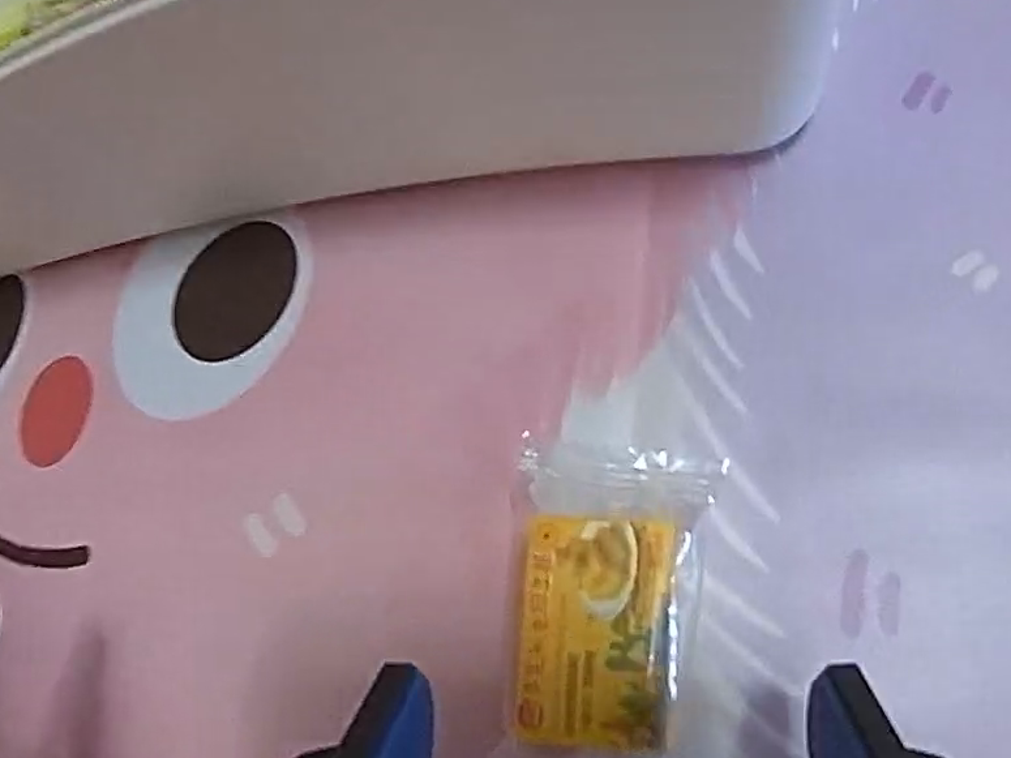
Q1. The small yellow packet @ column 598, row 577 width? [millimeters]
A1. That'd be about 26 mm.

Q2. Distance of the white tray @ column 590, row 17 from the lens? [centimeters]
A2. The white tray @ column 590, row 17 sits about 12.4 cm away.

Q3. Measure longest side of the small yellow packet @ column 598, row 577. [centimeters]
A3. Roughly 4.0 cm at its longest.

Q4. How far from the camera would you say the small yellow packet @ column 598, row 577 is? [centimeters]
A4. The camera is 13.5 cm from the small yellow packet @ column 598, row 577.

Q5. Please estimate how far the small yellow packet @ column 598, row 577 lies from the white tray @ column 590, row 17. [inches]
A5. 3.9 in or so.

